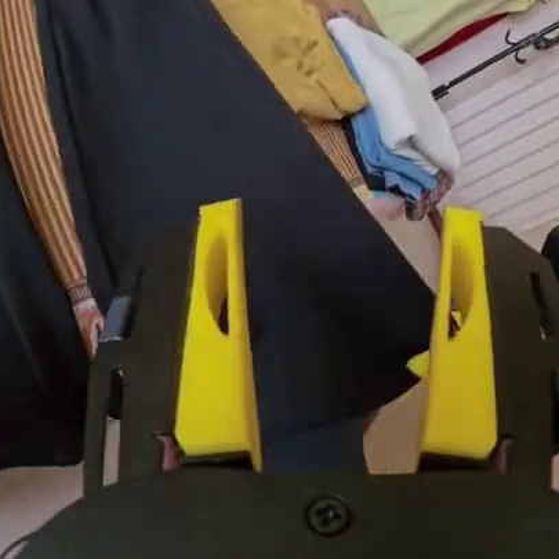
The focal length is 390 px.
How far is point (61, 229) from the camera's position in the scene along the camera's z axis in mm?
319

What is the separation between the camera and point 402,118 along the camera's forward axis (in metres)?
0.73

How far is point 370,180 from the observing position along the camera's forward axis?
30.19 inches

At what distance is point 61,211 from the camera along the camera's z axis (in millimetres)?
323

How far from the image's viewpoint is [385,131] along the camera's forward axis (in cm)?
73.6

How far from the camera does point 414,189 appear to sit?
0.88 m
